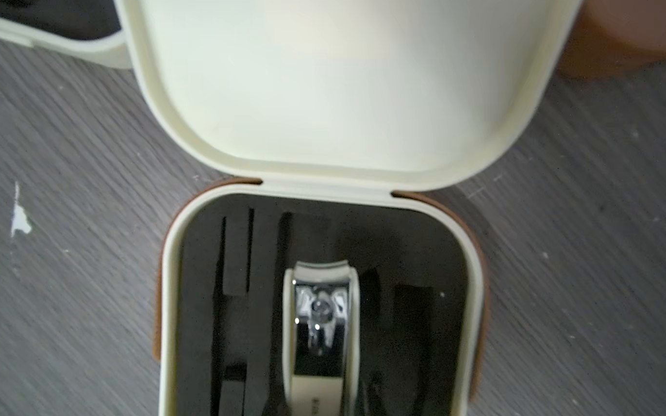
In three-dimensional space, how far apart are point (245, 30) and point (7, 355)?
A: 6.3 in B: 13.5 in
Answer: A
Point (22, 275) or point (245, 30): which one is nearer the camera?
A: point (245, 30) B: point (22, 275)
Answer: A
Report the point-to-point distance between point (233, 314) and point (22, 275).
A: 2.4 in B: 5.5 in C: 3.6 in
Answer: C
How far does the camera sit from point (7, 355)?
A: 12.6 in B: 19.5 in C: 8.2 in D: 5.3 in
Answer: D
